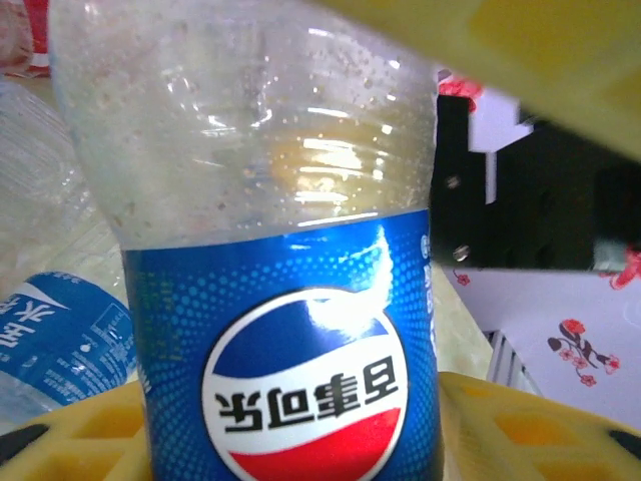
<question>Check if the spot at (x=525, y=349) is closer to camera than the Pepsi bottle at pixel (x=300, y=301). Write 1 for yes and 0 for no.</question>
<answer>0</answer>
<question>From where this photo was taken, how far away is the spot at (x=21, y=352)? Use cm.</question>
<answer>The camera is 14.2 cm from the spot at (x=21, y=352).</answer>
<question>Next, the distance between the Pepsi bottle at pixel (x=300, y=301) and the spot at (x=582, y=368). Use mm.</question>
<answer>Somewhere around 728 mm.</answer>
